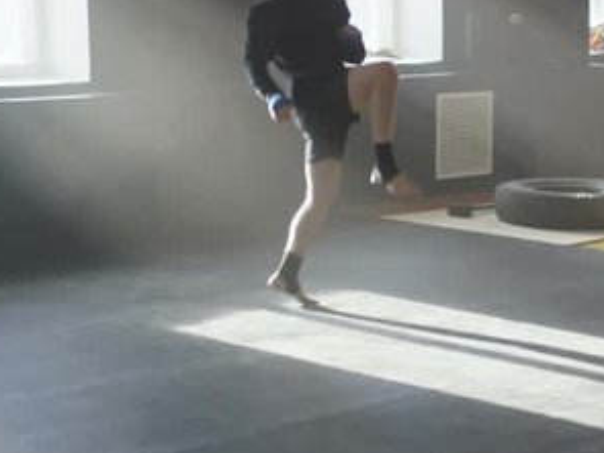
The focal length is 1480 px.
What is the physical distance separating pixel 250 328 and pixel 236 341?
0.21m

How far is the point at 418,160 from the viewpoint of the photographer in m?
9.03

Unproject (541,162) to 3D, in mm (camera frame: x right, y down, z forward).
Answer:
(1598, -424, 9793)

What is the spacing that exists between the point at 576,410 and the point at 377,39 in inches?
213

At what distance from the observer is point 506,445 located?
3923 mm

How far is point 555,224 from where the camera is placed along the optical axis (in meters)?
7.63

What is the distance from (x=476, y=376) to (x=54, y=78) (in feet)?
11.7

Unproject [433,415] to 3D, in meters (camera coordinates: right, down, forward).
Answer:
(0.38, 0.54, 4.24)

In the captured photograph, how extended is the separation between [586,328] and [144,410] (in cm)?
180

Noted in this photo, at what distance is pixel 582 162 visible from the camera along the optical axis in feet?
32.9

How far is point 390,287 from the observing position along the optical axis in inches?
243

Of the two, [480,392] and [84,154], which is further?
[84,154]

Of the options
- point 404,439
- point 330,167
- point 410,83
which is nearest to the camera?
point 404,439

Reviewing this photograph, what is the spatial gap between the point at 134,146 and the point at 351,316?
2293 millimetres

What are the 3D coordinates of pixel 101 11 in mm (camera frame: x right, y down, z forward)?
(-988, -1061, 7378)

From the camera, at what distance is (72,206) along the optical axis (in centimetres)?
727

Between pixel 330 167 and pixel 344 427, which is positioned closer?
pixel 344 427

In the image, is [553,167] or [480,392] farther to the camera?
[553,167]

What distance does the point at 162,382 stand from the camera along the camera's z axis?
183 inches

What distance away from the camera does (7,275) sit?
6660 mm

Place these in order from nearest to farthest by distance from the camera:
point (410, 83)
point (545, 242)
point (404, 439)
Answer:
point (404, 439)
point (545, 242)
point (410, 83)

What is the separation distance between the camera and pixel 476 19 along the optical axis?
9210 mm

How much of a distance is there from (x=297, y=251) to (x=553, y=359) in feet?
4.44
